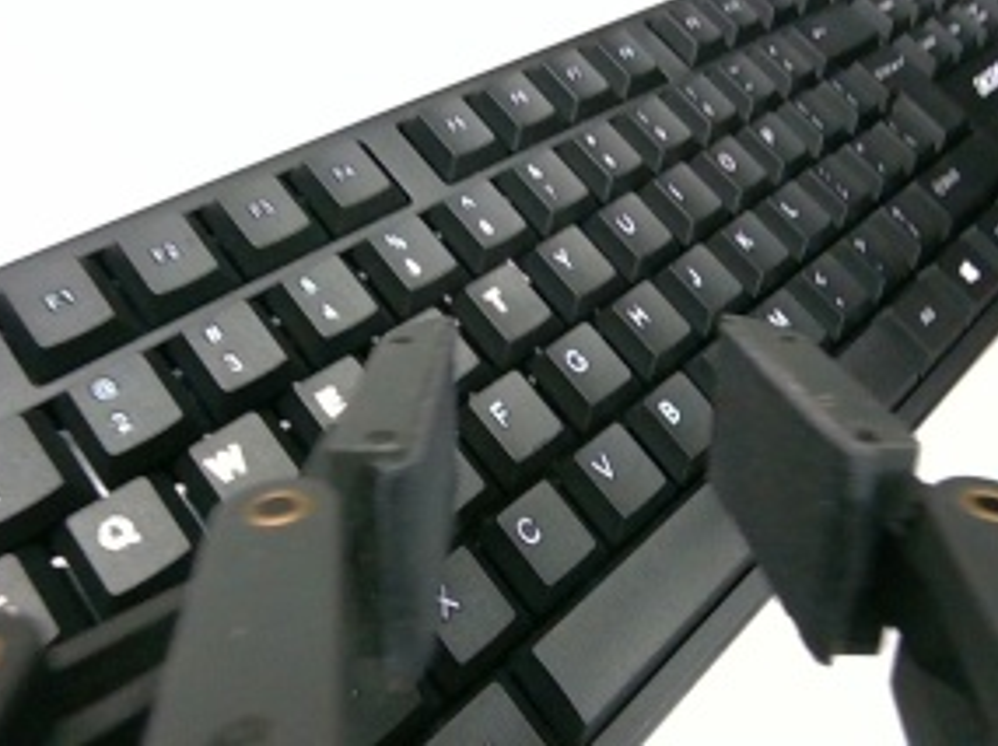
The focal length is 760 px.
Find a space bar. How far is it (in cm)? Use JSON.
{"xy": [663, 590], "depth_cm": 13.1}
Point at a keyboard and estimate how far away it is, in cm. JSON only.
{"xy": [810, 155], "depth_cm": 20.1}
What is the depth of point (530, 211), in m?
0.165
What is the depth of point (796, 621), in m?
0.082
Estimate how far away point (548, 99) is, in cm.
18.5
